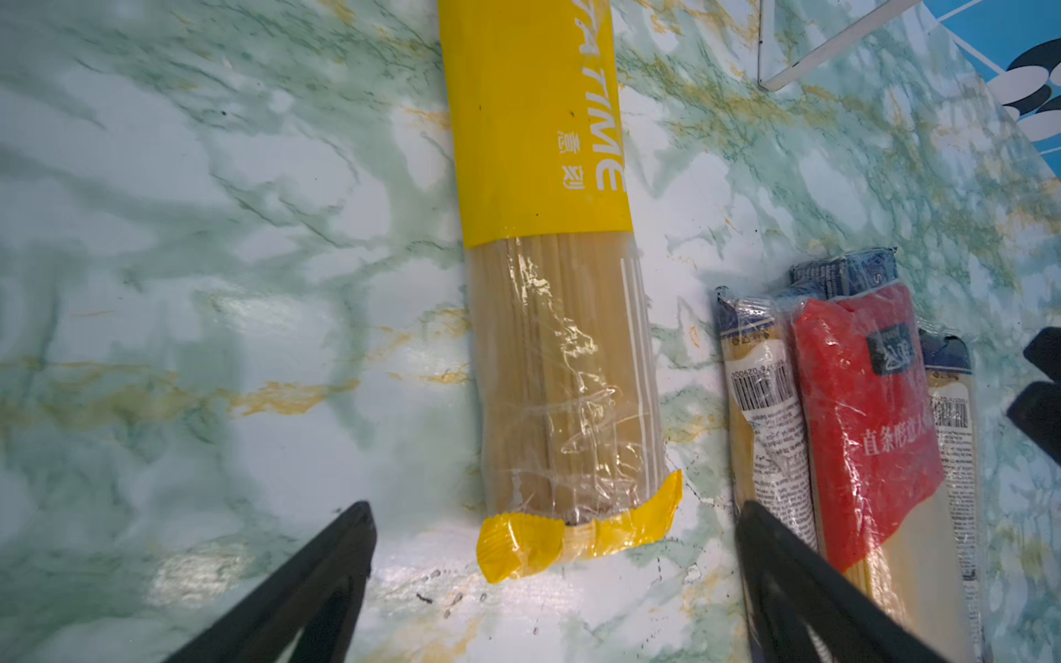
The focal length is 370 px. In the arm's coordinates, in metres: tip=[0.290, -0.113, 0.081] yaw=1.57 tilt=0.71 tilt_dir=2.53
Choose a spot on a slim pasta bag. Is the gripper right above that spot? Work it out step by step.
Slim pasta bag: at (583, 495)
Spot straight below the gripper: (489, 463)
Offset right in the image ≈ 0.031 m
Offset up in the image ≈ -0.011 m
Image right, in the arm's axes = (cos(yaw), sin(yaw)) = (cos(1.57), sin(1.57)) = (0.001, 1.000)
Image up, in the arm's axes = (-sin(yaw), cos(yaw)) = (-1.000, 0.001)
Move = offset right × image right + offset up × image up = 0.031 × (0.001, 1.000) + (-0.011) × (-1.000, 0.001) = (0.011, 0.031) m
New position = tip + move = (0.290, -0.113) + (0.011, 0.031) = (0.301, -0.082) m
Length of the move = √(0.011² + 0.031²) = 0.033 m
Lined up (within 0.02 m)? 0.033 ≥ 0.02, so no
